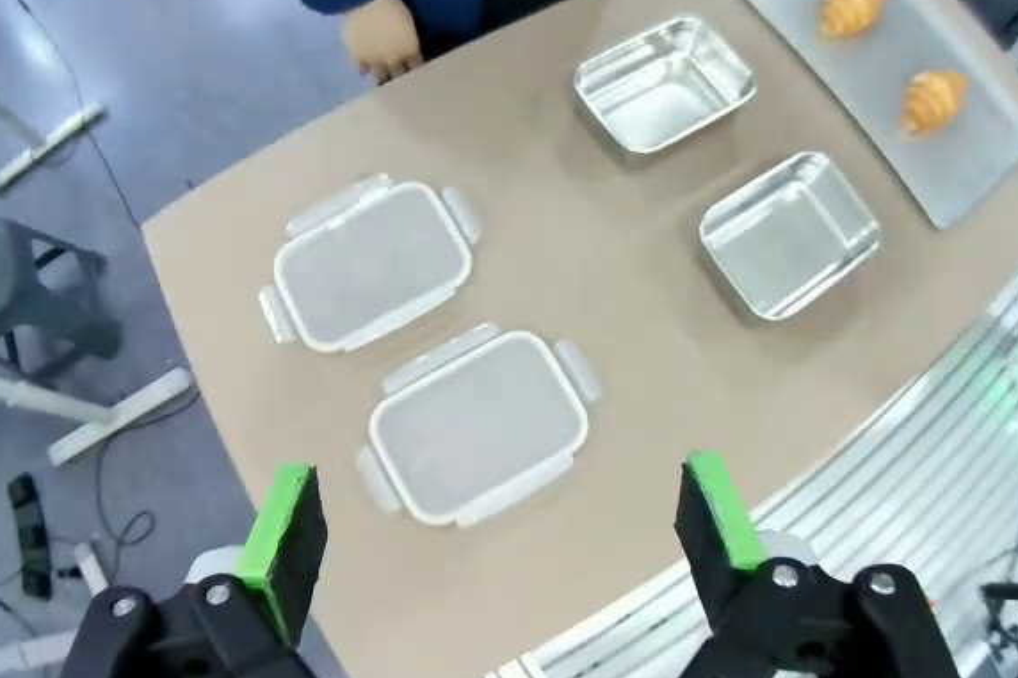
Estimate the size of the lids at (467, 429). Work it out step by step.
Physical size ≈ 23.6 cm
Edge pixels: (368, 484), (587, 365)
Apparent size = sqrt((587 - 368)^2 + (484 - 365)^2) = 249 px
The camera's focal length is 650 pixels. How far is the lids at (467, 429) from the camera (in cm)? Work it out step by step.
Distance from the camera = focal length * physical size / apparent size = 650 * 23.6 / 249 = 61.6 cm
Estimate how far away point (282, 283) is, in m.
0.63
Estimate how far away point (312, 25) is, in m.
1.84
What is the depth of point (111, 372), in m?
1.53
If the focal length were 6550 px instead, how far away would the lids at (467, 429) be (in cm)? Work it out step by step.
Distance from the camera = focal length * physical size / apparent size = 6550 * 23.6 / 249 = 620.8 cm
